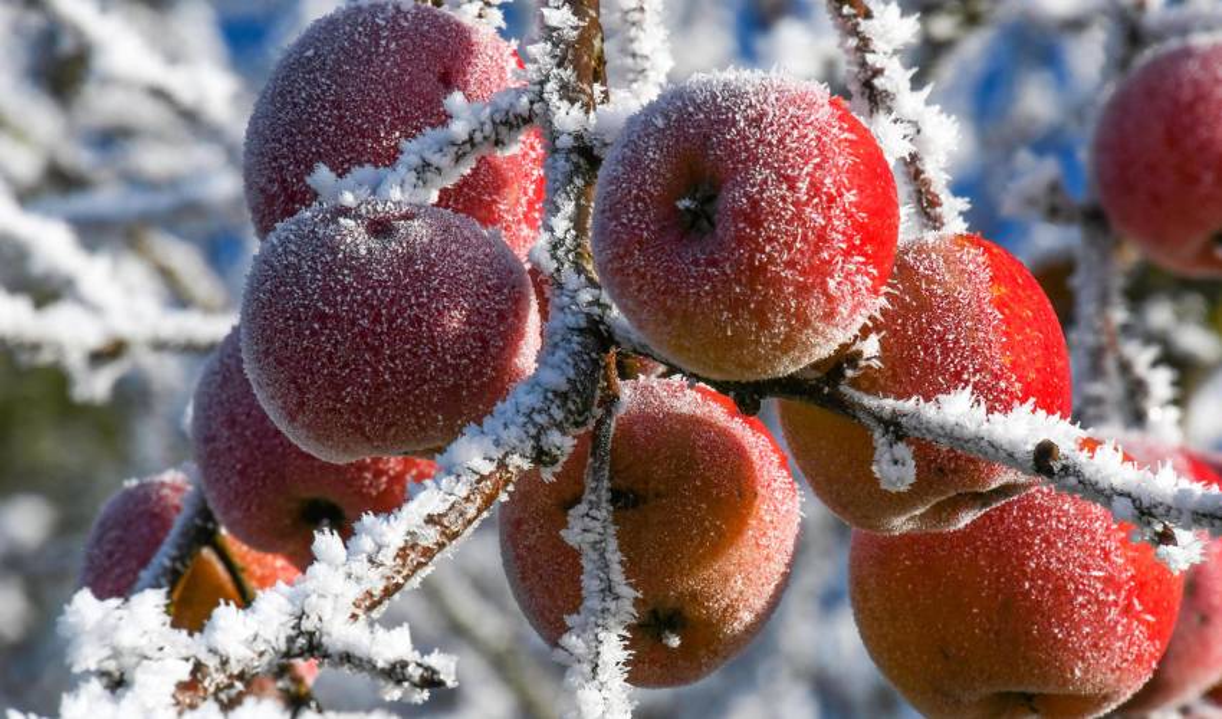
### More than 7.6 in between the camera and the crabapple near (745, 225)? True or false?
True.

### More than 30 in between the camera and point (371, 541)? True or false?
False.

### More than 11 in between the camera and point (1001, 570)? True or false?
True.

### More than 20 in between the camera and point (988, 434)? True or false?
False.

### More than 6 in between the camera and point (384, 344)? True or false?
True.

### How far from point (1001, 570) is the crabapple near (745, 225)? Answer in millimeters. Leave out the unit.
123

